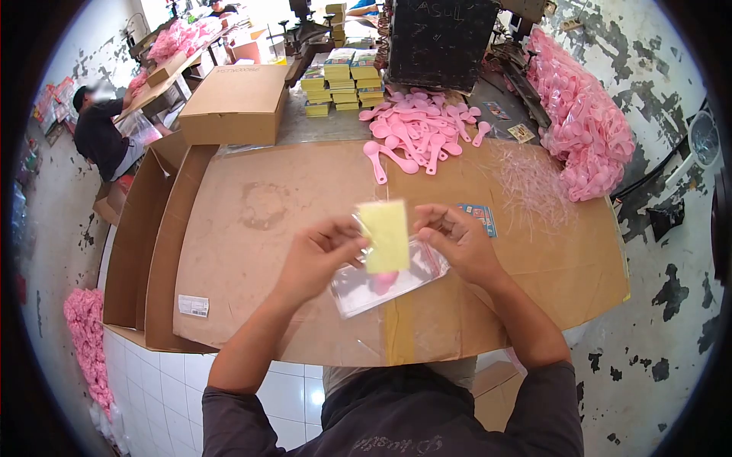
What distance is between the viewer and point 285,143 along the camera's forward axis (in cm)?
51.9

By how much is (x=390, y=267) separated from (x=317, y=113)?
45.8 centimetres

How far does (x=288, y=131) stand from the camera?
53.6 cm

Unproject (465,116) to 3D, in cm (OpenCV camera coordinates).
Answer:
(24.3, -28.7, 53.2)

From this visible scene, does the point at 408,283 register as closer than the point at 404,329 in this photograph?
No

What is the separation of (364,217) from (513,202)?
0.349 meters

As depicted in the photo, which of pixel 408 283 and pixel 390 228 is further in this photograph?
pixel 408 283

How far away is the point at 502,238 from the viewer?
41.2 cm

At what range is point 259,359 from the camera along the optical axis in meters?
0.276

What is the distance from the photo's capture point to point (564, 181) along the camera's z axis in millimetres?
452

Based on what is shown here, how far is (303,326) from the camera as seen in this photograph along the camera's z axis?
34.9 centimetres

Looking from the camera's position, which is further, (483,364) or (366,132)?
(483,364)

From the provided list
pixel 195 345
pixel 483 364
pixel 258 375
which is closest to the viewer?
pixel 258 375

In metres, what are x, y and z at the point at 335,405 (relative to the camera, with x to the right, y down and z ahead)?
(-0.083, 0.396, 0.405)

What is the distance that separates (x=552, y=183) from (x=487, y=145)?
0.195 metres

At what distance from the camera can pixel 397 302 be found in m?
0.368

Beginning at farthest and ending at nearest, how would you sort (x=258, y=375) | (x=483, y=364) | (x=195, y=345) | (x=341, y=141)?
(x=483, y=364) → (x=341, y=141) → (x=195, y=345) → (x=258, y=375)

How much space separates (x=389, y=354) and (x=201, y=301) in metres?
0.369

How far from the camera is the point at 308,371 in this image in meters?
1.040

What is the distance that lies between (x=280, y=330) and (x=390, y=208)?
223 millimetres

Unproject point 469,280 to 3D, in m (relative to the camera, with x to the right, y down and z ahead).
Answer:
(0.132, 0.074, 0.296)

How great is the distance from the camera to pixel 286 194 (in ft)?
1.463

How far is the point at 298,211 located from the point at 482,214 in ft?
1.153
